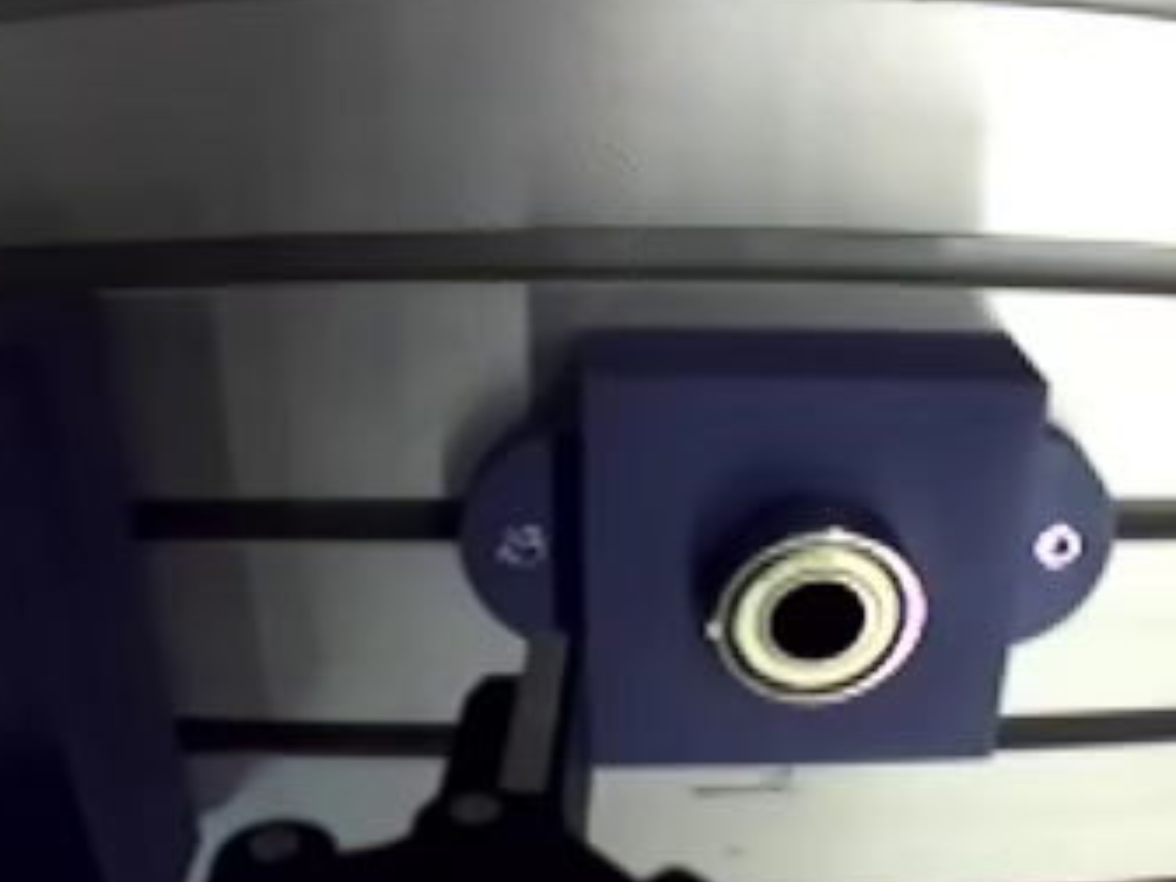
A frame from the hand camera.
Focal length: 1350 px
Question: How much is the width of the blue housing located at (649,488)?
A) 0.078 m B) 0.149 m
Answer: A

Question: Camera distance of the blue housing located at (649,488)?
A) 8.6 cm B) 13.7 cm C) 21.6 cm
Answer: C

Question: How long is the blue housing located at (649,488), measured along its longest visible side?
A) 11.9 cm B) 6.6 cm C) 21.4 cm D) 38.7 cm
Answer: A

